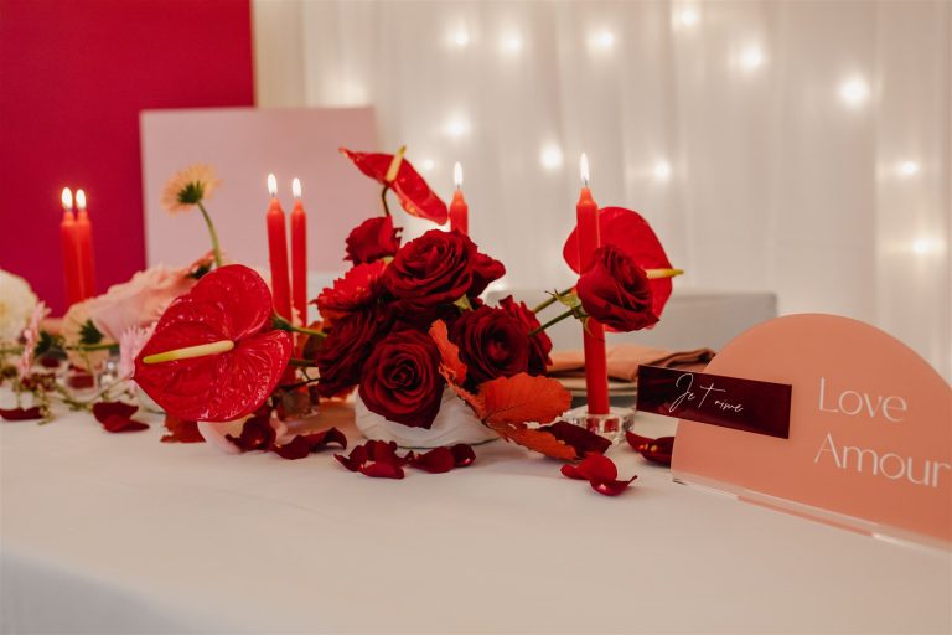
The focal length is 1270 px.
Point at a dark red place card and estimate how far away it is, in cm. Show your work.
Pixel: (715, 399)
Endpoints: (639, 386), (788, 413)
Size in pixels = sqrt((788 - 639)^2 + (413 - 386)^2) = 151 px
Real size ≈ 12.2 cm
Distance from the camera = focal length * real size / size in pixels = 1270 * 12.2 / 151 = 102.6 cm
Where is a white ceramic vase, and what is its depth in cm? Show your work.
Pixel: (434, 437)
Endpoints: (357, 426), (497, 435)
Size in pixels = sqrt((497 - 357)^2 + (435 - 426)^2) = 140 px
Real size ≈ 12.5 cm
Distance from the camera = focal length * real size / size in pixels = 1270 * 12.5 / 140 = 113.4 cm
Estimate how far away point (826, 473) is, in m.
0.94
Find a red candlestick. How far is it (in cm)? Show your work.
Pixel: (593, 328)
Endpoints: (583, 154), (598, 412)
Size in pixels = sqrt((598 - 583)^2 + (412 - 154)^2) = 258 px
Real size ≈ 23.2 cm
Distance from the camera = focal length * real size / size in pixels = 1270 * 23.2 / 258 = 114.2 cm
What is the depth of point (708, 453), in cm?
102.2
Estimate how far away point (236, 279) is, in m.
1.10
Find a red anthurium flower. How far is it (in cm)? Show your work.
Pixel: (215, 349)
Endpoints: (169, 412), (264, 283)
Size in pixels = sqrt((264 - 169)^2 + (412 - 283)^2) = 160 px
Real size ≈ 13.7 cm
Distance from the camera = focal length * real size / size in pixels = 1270 * 13.7 / 160 = 108.7 cm
